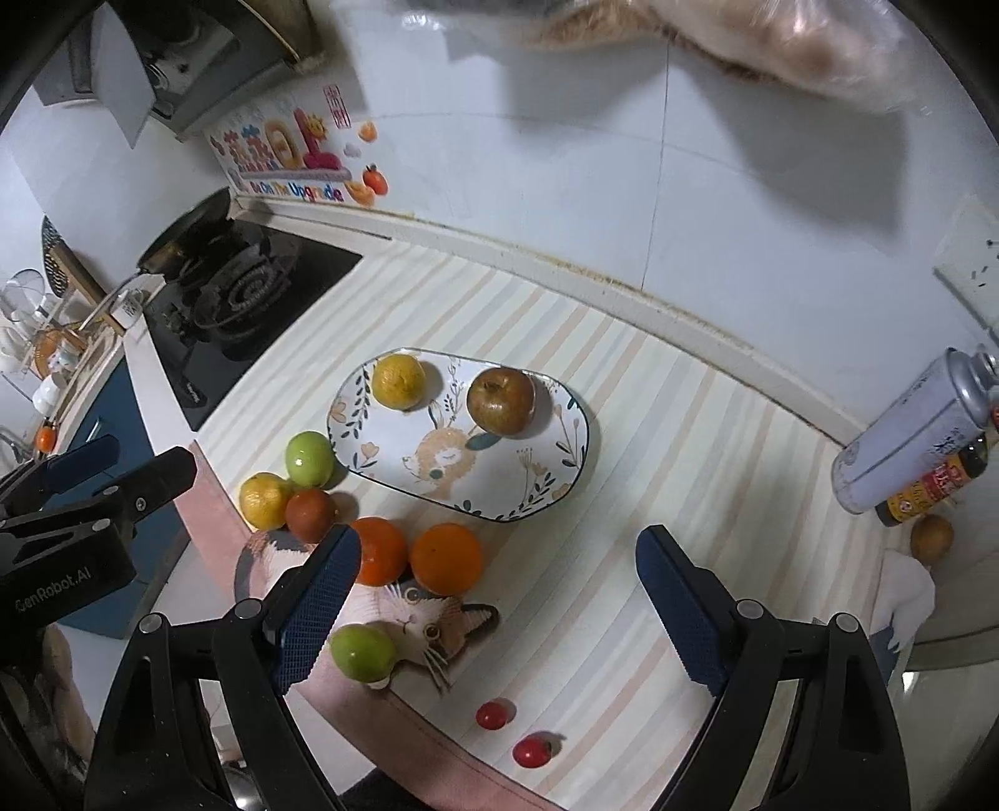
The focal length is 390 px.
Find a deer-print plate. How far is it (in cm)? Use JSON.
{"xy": [428, 451], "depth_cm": 38.4}
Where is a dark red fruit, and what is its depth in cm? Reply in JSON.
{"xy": [532, 753], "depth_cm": 22.4}
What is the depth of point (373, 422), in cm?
40.8
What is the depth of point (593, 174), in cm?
31.3
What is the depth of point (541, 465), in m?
0.361
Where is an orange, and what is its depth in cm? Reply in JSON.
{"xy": [445, 556], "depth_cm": 29.3}
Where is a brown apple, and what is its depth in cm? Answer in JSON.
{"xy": [501, 395], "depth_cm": 33.8}
